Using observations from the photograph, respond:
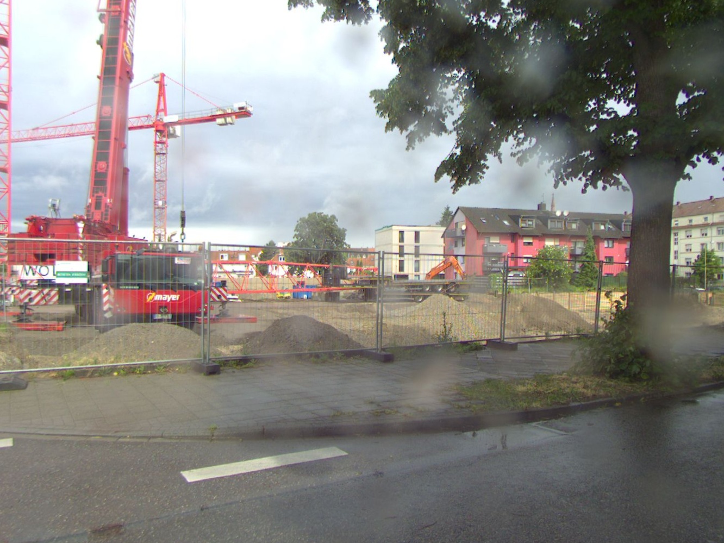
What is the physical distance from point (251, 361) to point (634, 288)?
20.6ft

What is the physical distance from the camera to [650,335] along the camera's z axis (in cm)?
892

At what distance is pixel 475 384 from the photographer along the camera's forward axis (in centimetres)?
803

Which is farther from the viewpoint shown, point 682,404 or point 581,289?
point 581,289

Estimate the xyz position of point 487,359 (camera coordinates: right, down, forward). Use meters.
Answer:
(2.36, 1.61, 10.43)

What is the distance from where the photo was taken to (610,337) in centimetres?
901

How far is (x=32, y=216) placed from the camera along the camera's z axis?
1949 centimetres

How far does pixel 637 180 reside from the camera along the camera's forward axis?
8995 millimetres

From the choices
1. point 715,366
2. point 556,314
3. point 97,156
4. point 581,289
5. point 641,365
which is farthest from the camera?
point 581,289

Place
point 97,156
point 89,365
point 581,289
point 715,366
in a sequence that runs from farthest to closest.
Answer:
point 581,289 → point 97,156 → point 715,366 → point 89,365

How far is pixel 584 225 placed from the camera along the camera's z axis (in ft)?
253

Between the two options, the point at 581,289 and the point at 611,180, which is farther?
the point at 581,289

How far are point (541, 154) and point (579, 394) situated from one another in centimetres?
400

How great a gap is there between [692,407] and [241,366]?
695 cm

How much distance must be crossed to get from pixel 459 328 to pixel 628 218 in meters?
18.5

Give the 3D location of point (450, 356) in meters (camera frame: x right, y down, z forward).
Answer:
(1.70, 1.59, 10.57)

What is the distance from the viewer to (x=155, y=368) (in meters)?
8.06

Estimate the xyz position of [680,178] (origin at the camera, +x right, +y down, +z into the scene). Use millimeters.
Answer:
(5589, -1577, 10042)

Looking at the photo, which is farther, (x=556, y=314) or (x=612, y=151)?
(x=556, y=314)

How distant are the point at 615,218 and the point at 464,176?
5.07 meters

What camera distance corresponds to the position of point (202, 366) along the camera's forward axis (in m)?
8.13

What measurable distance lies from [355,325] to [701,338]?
15239 mm

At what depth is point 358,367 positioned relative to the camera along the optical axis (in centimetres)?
904
